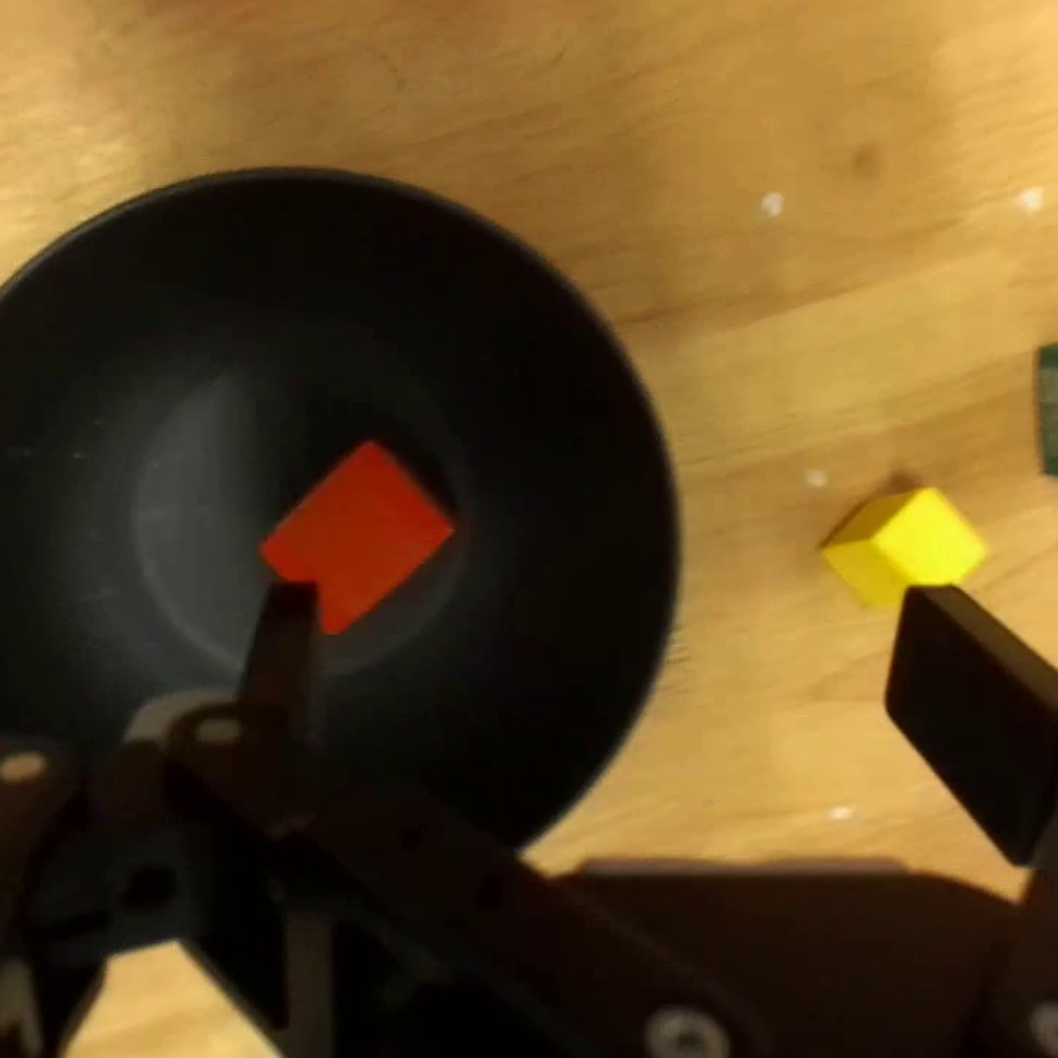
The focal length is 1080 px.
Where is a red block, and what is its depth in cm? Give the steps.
Pixel: (365, 526)
Opposite edges: (313, 490), (396, 585)
Span in pixels = √((396 − 313)² + (585 − 490)²) = 126 px
Real span ≈ 3.1 cm
Depth = focal length × real span ÷ span in pixels = 1080 × 3.1 ÷ 126 = 26.6 cm
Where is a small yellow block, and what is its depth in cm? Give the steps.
Pixel: (907, 545)
Opposite edges: (856, 593), (953, 506)
Span in pixels = √((953 − 856)² + (593 − 506)²) = 130 px
Real span ≈ 3.5 cm
Depth = focal length × real span ÷ span in pixels = 1080 × 3.5 ÷ 130 = 29.1 cm
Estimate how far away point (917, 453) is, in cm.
30.9
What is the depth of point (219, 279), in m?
0.252
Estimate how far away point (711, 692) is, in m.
0.321
